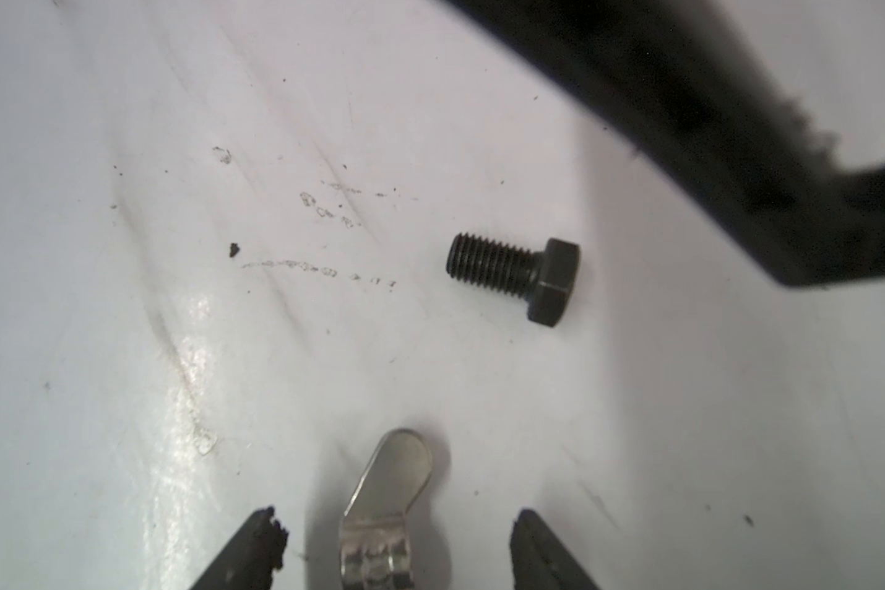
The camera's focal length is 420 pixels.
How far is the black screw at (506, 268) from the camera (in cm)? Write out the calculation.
Real size ~ 3.4 cm
Edges: (448, 252), (572, 288)
Size in pixels = sqrt((572 - 448)**2 + (288 - 252)**2) = 129 px
Depth = focal length * real size / size in pixels = 420 * 3.4 / 129 = 11.1 cm
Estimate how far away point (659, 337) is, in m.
0.122
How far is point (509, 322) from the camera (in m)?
0.124
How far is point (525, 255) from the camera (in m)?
0.114
